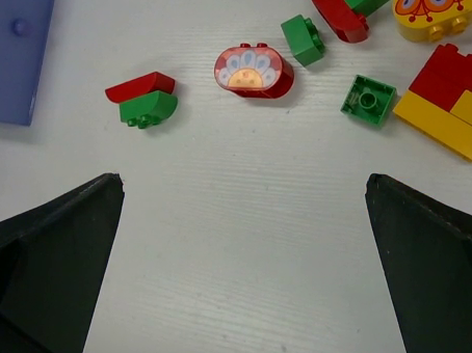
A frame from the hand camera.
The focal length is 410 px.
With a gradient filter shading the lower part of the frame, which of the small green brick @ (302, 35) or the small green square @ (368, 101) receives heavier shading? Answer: the small green square
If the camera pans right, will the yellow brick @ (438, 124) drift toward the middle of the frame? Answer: yes
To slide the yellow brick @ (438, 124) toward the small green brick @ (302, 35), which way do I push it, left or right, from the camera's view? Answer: left
